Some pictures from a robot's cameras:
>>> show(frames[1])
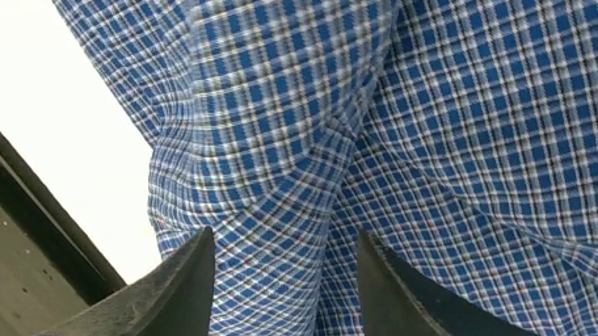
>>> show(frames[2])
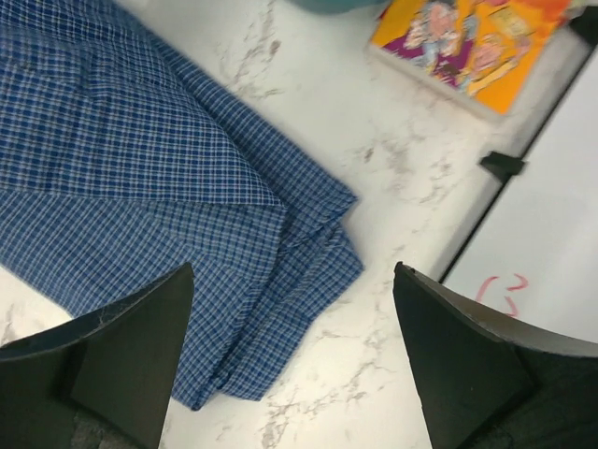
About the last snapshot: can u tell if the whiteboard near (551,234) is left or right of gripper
Looks like right.
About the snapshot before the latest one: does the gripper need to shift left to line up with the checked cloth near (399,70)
no
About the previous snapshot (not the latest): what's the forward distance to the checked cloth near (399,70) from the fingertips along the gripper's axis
That'd be 5.1 centimetres.
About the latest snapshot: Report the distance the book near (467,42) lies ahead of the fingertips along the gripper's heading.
22.9 centimetres from the fingertips.
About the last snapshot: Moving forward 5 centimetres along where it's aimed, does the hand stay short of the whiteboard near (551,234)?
yes
